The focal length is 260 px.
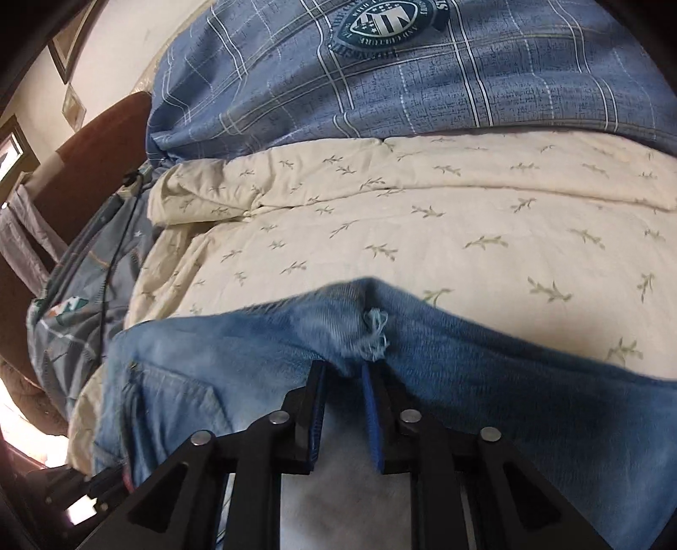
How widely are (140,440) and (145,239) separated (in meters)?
0.323

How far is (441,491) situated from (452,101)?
0.299 metres

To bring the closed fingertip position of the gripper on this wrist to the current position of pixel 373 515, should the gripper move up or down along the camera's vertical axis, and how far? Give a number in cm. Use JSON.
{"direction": "down", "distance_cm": 4.5}

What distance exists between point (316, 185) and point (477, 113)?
197mm

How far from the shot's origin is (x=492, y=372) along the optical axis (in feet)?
0.273

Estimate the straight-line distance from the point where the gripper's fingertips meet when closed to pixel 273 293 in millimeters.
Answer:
93

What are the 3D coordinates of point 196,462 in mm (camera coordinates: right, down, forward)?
(-41, 46, 53)

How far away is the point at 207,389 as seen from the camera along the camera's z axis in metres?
0.117

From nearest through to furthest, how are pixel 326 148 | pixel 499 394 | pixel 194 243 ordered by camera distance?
pixel 499 394, pixel 326 148, pixel 194 243

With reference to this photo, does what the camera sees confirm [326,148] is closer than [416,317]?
No

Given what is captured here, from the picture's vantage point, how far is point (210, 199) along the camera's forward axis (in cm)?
30.9

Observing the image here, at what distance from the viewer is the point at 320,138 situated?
0.963ft

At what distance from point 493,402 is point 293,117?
1.201 ft

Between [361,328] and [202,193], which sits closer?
[361,328]

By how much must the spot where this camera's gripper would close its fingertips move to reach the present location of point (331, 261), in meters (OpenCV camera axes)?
(-0.010, -0.063, 0.057)

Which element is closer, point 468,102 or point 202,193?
point 468,102

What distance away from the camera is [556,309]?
3.81 inches

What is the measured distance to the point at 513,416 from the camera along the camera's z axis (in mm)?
72

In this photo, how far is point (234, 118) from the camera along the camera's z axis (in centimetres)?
27.1

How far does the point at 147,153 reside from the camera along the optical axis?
1.268 ft

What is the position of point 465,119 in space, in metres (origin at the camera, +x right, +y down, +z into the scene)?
(0.125, -0.182, 0.198)

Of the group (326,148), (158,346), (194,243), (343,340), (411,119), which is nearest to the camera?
(343,340)

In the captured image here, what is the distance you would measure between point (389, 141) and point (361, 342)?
0.254 metres

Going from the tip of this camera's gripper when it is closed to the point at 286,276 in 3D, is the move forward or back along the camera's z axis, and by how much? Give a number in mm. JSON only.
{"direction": "forward", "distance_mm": 72}

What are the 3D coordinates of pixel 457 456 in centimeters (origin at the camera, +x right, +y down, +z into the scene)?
(3.4, 4.8, 6.2)

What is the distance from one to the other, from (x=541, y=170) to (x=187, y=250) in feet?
1.402

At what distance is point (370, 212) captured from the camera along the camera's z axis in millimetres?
204
